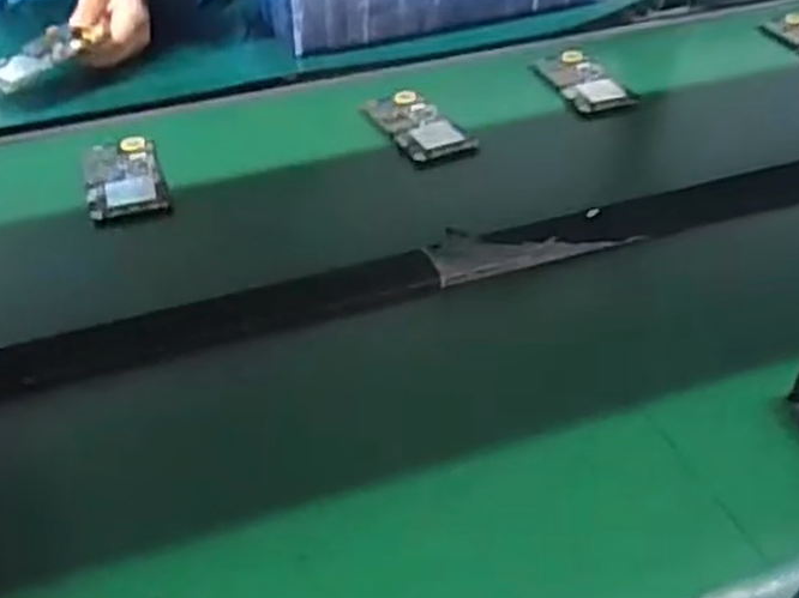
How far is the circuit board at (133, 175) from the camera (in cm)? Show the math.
Edge pixels: (85, 196), (166, 181)
Real size ≈ 7.2 cm
Size in pixels = √((166 - 85)² + (196 - 181)²) = 82 px
Focal length ≈ 890 px
Depth = focal length × real size / size in pixels = 890 × 7.2 / 82 = 78.1 cm
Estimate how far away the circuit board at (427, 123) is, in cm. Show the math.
Edge pixels: (363, 107), (477, 149)
Real size ≈ 11.4 cm
Size in pixels = √((477 - 363)² + (149 - 107)²) = 121 px
Depth = focal length × real size / size in pixels = 890 × 11.4 / 121 = 83.9 cm
